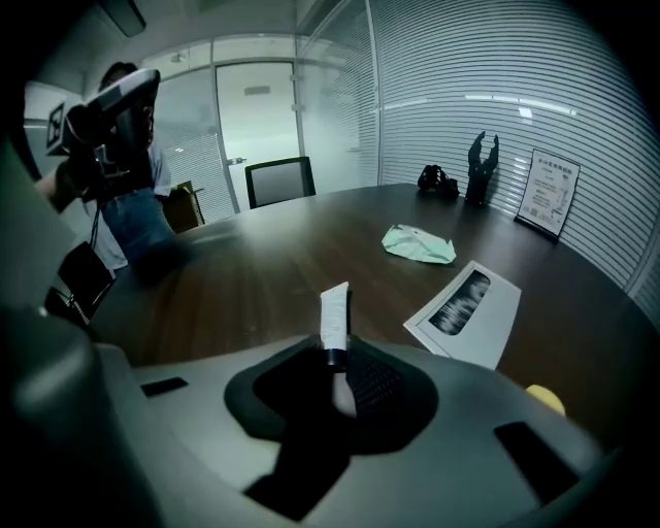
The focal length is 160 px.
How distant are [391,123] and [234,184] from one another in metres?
1.719

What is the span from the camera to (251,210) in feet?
1.459

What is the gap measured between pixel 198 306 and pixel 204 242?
0.684ft

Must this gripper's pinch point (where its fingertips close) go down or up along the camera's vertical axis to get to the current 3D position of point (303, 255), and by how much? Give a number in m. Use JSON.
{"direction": "up", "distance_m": 0.058}

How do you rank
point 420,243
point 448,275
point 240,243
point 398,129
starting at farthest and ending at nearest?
point 398,129 > point 240,243 > point 420,243 > point 448,275

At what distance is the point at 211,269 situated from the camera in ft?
0.663

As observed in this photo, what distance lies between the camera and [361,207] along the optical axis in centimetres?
37.6

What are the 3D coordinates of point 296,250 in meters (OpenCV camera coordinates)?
(-0.052, -0.013, 0.230)

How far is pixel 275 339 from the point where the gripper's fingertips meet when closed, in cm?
4.2

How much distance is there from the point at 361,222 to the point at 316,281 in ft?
0.586

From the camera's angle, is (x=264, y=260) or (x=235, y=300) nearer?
(x=235, y=300)

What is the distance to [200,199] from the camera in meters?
1.412

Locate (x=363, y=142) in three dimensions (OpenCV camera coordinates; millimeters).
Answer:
(215, -771, 884)

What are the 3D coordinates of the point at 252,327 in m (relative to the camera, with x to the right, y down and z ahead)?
(-0.072, 0.062, 0.125)

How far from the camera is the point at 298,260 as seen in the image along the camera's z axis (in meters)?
0.207

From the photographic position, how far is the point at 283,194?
0.998m

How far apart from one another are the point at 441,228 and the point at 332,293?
0.861 ft

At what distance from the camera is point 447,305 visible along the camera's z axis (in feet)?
0.417

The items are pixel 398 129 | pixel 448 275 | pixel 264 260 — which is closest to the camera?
pixel 448 275

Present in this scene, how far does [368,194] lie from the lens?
0.505m

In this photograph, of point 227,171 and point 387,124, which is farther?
point 227,171

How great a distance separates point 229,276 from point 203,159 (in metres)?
1.962

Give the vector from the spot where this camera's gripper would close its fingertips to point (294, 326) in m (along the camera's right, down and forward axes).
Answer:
(-0.025, 0.005, 0.020)

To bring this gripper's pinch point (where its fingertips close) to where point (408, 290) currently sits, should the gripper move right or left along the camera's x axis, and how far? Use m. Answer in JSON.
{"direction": "right", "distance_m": 0.087}

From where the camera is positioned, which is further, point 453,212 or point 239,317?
point 453,212

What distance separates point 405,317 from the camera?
0.408 ft

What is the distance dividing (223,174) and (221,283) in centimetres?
191.5
